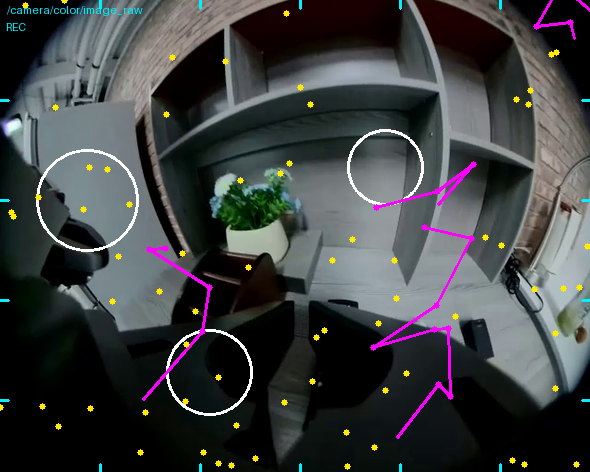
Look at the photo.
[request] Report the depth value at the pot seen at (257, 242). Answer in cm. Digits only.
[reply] 24.8
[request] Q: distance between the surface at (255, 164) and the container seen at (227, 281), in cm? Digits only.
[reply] 31.0
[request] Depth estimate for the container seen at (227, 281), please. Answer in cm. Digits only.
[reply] 16.3
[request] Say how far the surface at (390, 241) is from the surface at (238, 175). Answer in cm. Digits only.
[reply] 46.5
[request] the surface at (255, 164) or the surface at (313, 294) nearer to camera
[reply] surface at (313, 294)
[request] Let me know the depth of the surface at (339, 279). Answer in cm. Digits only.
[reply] 28.4
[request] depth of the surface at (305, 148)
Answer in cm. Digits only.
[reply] 29.1
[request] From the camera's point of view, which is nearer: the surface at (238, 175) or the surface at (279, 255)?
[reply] surface at (279, 255)
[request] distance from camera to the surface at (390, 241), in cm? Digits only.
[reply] 33.1
